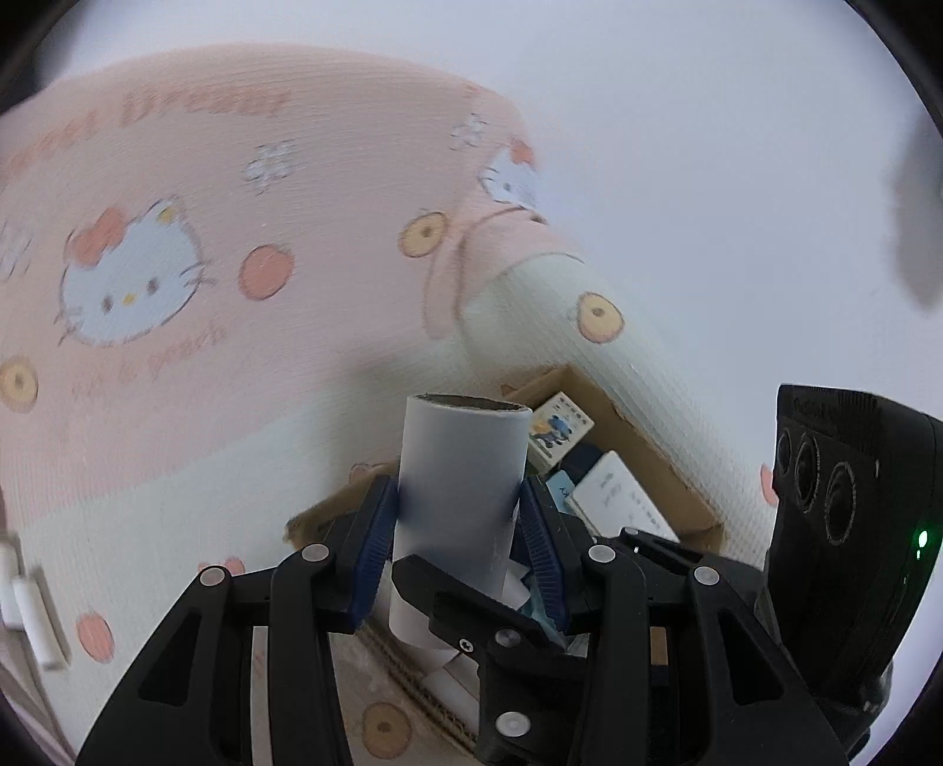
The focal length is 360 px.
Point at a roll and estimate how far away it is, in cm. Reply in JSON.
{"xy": [463, 458], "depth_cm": 10.9}
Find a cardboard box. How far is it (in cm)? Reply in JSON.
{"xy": [689, 514], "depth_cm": 30.0}
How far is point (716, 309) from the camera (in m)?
0.39
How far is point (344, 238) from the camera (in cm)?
40.3
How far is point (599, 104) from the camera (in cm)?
38.2
